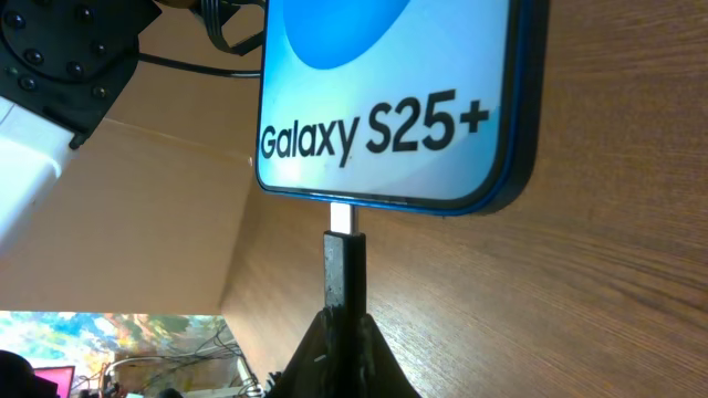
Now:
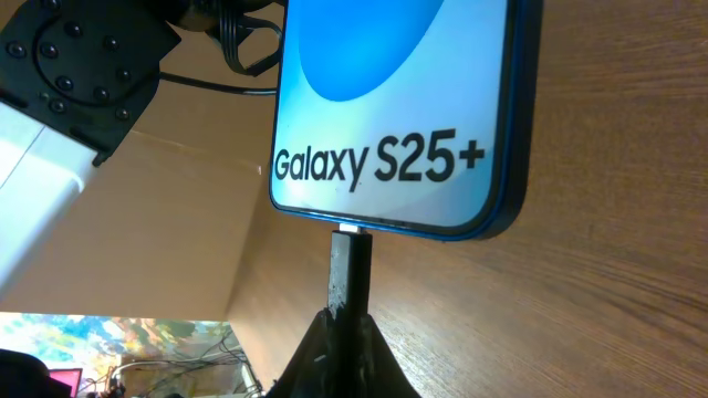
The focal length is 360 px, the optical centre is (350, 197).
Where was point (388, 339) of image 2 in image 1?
[385, 330]
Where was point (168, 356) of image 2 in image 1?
[162, 351]
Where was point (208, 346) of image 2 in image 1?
[202, 341]
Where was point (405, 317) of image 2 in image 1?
[401, 307]
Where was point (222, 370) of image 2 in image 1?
[218, 365]
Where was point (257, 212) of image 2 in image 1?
[249, 205]
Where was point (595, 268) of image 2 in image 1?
[596, 251]
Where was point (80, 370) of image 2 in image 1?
[72, 368]
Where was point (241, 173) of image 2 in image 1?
[232, 164]
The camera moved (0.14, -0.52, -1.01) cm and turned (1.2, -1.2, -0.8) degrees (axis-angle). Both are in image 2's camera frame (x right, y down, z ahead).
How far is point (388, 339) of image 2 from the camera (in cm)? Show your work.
Same point in image 1: (385, 330)
Lens distortion: small
With the camera's turn undone = (385, 330) rotated by (-1.2, 1.2, 0.8) degrees = (391, 339)
Parallax in x = 391 - 388 = 3 px, too small to triangulate
Depth ~ 44.1 cm
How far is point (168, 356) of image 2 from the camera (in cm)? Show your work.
Same point in image 1: (162, 351)
Lens distortion: small
With the camera's turn undone = (162, 351) rotated by (-1.2, 1.2, 0.8) degrees = (168, 356)
Parallax in x = 168 - 168 = 0 px, too small to triangulate
Depth ~ 226.8 cm
